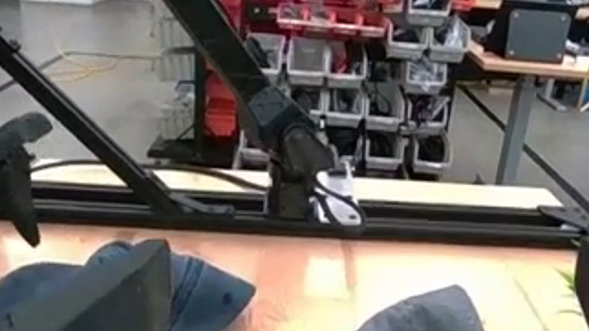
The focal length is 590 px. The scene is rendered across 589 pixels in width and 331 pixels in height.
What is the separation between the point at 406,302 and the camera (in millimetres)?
376

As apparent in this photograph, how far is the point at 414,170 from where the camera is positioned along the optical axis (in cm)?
251.0

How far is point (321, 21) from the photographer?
2307 mm

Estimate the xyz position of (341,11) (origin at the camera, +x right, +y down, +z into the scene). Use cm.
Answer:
(18.7, -61.0, 234.0)

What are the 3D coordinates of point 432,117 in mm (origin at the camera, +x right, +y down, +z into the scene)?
(575, -197, 2438)

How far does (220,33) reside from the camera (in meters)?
0.573

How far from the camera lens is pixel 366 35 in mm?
2321

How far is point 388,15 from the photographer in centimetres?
232.0

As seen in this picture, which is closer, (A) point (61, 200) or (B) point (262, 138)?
(B) point (262, 138)

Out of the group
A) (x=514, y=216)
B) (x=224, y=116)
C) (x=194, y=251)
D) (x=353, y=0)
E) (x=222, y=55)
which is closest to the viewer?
(x=222, y=55)

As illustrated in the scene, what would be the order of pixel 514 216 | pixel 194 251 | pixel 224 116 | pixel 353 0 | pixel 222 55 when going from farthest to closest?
pixel 224 116, pixel 353 0, pixel 514 216, pixel 194 251, pixel 222 55

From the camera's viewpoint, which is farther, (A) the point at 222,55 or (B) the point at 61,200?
(B) the point at 61,200

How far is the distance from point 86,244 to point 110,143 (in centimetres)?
11.4

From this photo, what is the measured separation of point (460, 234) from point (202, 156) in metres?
2.315

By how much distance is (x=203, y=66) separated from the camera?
9.266 ft

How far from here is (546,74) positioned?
7.491 ft

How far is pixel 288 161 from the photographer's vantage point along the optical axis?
654 millimetres

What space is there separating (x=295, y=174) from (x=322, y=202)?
59 millimetres

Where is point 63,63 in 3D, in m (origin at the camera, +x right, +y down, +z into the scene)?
(-1.712, -0.760, 4.421)

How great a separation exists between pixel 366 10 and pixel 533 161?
5.720ft

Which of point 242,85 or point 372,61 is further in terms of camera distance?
point 372,61

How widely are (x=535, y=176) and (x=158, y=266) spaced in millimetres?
3479

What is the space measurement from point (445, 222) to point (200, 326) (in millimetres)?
367
